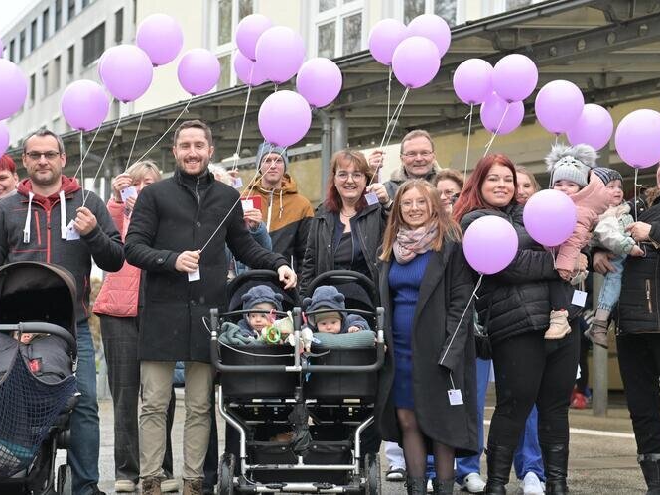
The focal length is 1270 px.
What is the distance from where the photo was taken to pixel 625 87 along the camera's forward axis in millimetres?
12827

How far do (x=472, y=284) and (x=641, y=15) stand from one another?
419 centimetres

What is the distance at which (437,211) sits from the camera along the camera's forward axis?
22.0 ft

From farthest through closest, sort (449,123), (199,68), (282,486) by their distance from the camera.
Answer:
(449,123)
(199,68)
(282,486)

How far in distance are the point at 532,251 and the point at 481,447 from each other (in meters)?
1.13

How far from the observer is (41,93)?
42.0 meters

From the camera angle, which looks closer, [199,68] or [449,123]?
[199,68]

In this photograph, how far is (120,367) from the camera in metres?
7.74

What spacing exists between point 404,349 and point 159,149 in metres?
11.0

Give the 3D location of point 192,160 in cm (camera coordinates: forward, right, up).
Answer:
(705, -77, 49)

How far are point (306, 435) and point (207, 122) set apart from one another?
913 centimetres

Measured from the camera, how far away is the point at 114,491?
7612 mm

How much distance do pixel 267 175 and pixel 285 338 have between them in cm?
215

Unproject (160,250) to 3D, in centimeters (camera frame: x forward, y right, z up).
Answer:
(685, -92, -2)

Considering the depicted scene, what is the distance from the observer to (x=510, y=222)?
23.4 ft

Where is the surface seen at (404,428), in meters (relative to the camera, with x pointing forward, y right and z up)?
(6.62, 0.39, -0.94)

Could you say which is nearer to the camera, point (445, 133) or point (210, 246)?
point (210, 246)

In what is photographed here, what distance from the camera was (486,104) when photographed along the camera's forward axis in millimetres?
8516

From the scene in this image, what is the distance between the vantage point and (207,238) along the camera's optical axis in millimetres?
7019

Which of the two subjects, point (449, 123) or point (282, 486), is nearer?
point (282, 486)

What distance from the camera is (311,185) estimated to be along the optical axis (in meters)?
14.4

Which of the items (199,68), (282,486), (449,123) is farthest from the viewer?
(449,123)

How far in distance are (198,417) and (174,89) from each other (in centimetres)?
1680
